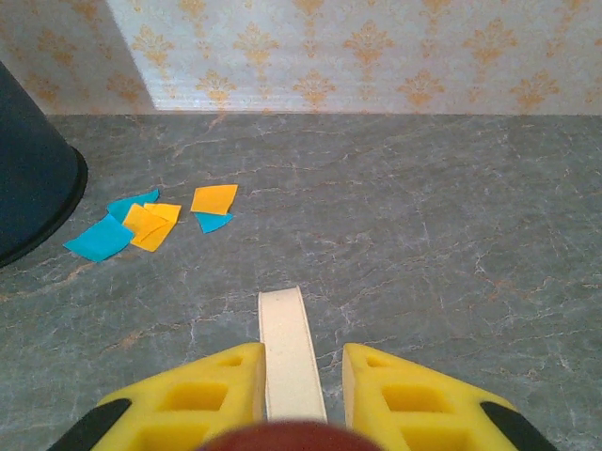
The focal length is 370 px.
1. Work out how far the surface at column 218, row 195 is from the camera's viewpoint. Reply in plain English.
Roughly 45.0 centimetres from the viewpoint.
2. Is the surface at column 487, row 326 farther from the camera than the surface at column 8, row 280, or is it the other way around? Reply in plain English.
The surface at column 8, row 280 lies farther out.
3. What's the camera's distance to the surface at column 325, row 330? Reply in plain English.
Close to 34.1 centimetres.
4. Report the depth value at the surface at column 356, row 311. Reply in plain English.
It's roughly 35.0 centimetres from the lens.
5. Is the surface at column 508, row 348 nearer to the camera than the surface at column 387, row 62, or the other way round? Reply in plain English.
The surface at column 508, row 348, I think.
